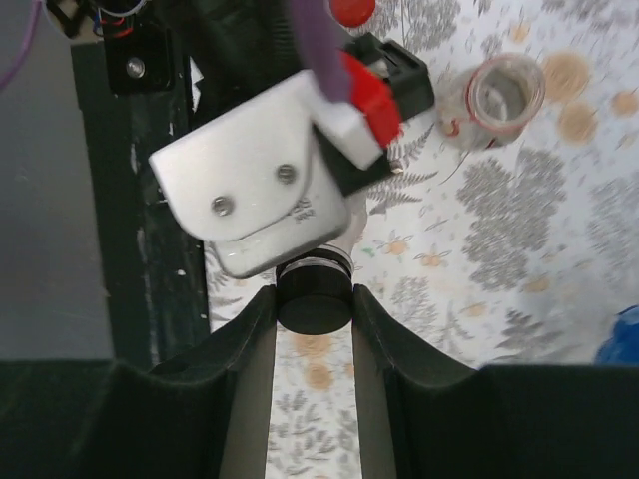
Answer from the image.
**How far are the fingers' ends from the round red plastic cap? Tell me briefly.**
approx 29.2 centimeters

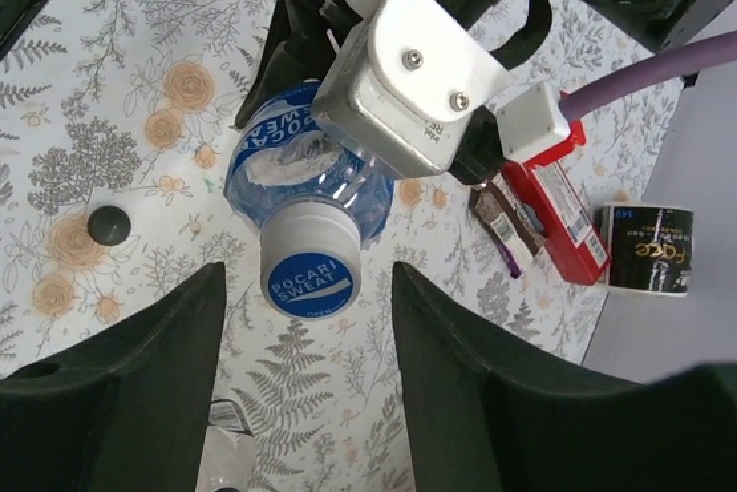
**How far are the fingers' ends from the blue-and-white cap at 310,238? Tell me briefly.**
approx 1.1 centimeters

